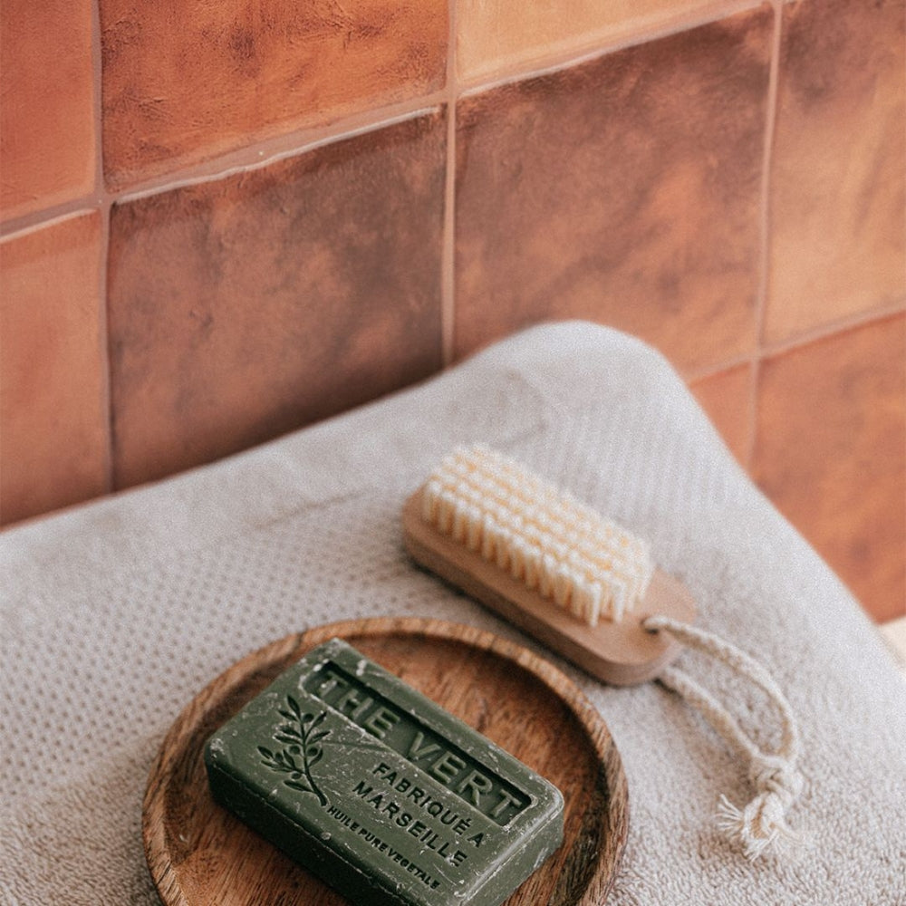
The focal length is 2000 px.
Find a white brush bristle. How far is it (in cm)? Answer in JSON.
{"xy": [537, 534], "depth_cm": 68.5}
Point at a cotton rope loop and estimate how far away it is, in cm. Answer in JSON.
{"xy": [762, 765], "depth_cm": 64.0}
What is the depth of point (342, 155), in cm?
72.6
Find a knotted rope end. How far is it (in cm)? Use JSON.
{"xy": [763, 813], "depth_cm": 62.6}
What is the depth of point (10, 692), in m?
0.664
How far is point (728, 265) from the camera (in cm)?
85.0
